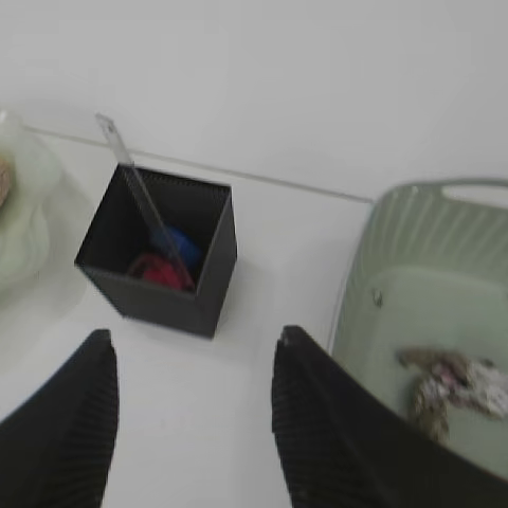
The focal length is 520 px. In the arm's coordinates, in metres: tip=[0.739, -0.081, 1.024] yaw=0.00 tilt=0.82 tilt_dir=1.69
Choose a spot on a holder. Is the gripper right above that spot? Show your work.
Holder: pixel (164, 291)
Spot straight below the gripper: (231, 409)
Error right in the image ≈ -0.030 m
Error up in the image ≈ 0.056 m
Image right, in the arm's axes = (cos(yaw), sin(yaw)) = (cos(0.00), sin(0.00)) = (1.000, 0.000)
Image up, in the arm's axes = (-sin(yaw), cos(yaw)) = (0.000, 1.000)
Move = error right × image right + error up × image up = -0.030 × (1.000, 0.000) + 0.056 × (0.000, 1.000) = (-0.030, 0.056) m
Target = tip + move = (0.739, -0.081) + (-0.030, 0.056) = (0.709, -0.025) m
Length of the move = √((-0.030)² + 0.056²) = 0.064 m
Lined up (within 0.02 m)? 0.064 ≥ 0.02, so no
